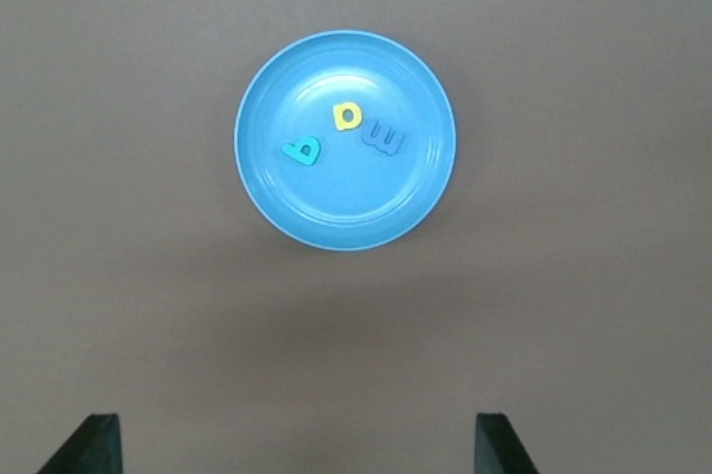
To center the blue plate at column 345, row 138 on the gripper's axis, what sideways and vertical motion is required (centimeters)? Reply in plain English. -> It's 1.6 cm right and 8.4 cm up.
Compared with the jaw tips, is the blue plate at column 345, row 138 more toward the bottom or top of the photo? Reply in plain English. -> The blue plate at column 345, row 138 is nearer the top of the photo than the jaw tips.
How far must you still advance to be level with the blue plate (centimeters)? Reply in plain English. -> The blue plate: 39.9 cm.
